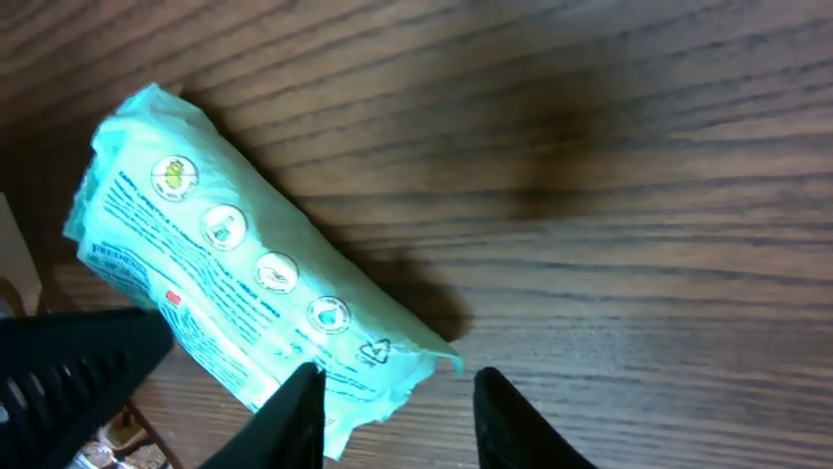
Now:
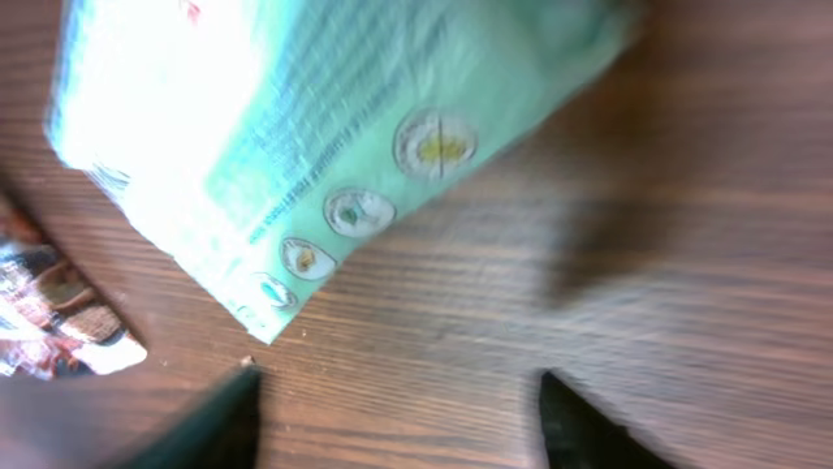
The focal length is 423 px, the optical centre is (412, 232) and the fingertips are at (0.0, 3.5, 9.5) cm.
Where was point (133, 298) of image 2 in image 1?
[180, 436]
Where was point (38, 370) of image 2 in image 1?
out of view
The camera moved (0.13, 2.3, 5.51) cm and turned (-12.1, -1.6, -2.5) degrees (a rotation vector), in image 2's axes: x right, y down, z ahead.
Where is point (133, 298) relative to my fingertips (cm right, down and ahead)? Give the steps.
Same point in image 1: (180, 436)
Lens distortion: small
With the camera's turn undone = (180, 436) rotated by (12.1, 1.6, 2.5) degrees = (205, 324)
Parallax in x = 205 - 133 = 72 px
Pixels from centre = 205 - 412 = -207 px
Depth = (focal length * move right - pixels from centre * move ahead) / parallax = (423 * 0.13 - (-207) * 5.51) / 72 = (54.99 - (-1140.57)) / 72 = 1195.56 / 72 = 16.6 cm
Right of the camera = (x - centre x) * depth / focal length = (133 - 412) * 16.6 / 423 = -10.9 cm
Down from the camera = (y - centre y) * depth / focal length = (298 - 232) * 16.6 / 423 = 2.6 cm
Offset = (right, down, depth) - fingertips = (-10.9, 2.6, 16.6) - (0.0, 3.5, 9.5) = (-10.9, -0.9, 7.1) cm
Would the fingertips close on that exact spot? no
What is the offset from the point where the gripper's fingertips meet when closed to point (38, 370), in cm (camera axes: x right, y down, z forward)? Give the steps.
Same point in image 1: out of view, so can't triangulate
Depth by eye: about 18.9 cm
Right of the camera: about -16.9 cm
Down from the camera: about 6.3 cm
Offset = (right, down, depth) - fingertips = (-16.9, 6.3, 18.9) - (0.0, 3.5, 9.5) = (-16.9, 2.8, 9.4) cm
Would the fingertips close on that exact spot? no
